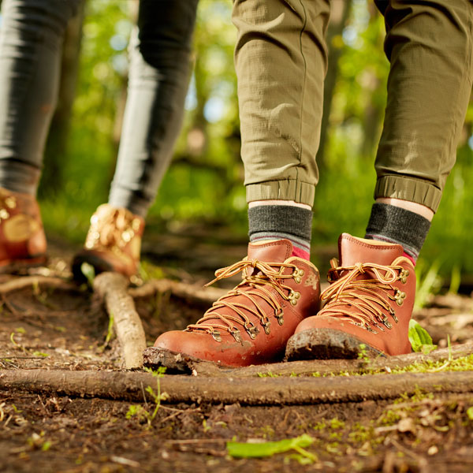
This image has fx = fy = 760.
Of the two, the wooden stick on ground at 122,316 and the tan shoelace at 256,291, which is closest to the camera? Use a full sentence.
Comparing the wooden stick on ground at 122,316 with the tan shoelace at 256,291, the nearer to the camera is the tan shoelace.
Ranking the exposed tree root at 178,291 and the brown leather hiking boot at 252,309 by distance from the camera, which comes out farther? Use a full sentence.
In terms of distance to the camera, between the exposed tree root at 178,291 and the brown leather hiking boot at 252,309 the larger belongs to the exposed tree root.
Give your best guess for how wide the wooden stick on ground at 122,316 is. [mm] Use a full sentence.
The physical width of the wooden stick on ground at 122,316 comes out to 42 mm.
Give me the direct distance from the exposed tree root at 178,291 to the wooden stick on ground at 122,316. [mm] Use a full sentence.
The distance of the exposed tree root at 178,291 from the wooden stick on ground at 122,316 is about 346 mm.
